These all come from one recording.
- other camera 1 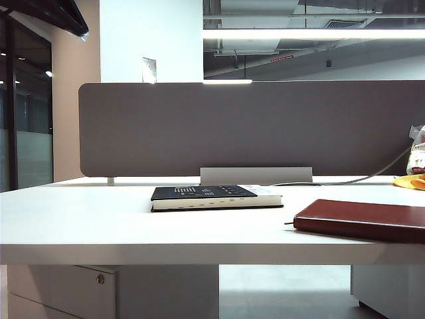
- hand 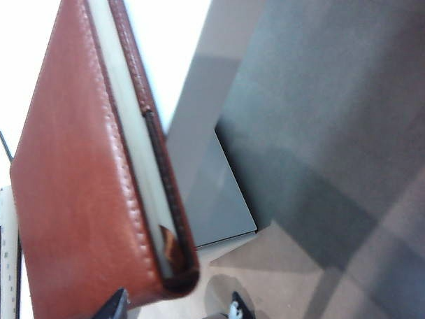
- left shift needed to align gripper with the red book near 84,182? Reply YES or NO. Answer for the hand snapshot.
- YES
